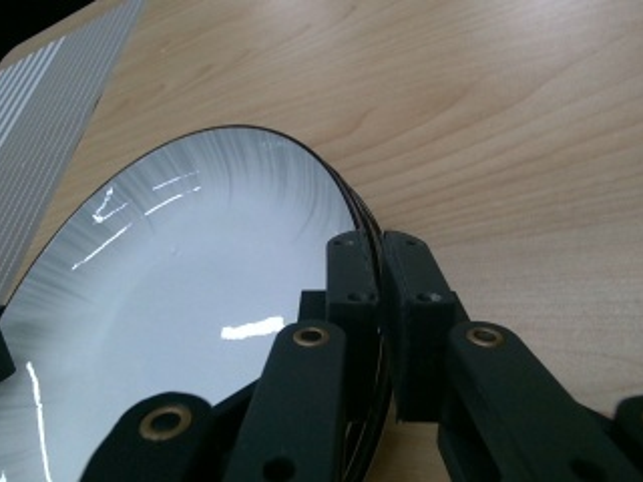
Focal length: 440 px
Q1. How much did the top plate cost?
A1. Can't tell from the photo.

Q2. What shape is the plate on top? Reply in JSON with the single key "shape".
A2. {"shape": "round"}

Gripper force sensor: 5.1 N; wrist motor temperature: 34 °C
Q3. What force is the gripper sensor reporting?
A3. The gripper force sensor reports 5.1 N.

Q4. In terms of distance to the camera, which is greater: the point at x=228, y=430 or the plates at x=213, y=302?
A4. plates at x=213, y=302

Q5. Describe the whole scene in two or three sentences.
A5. A black gripper is closing around the edge of a stack of pale, glossy plates with dark rims. The plates sit on a light wooden surface with visible grain. A grey, striped item lies at the upper left.

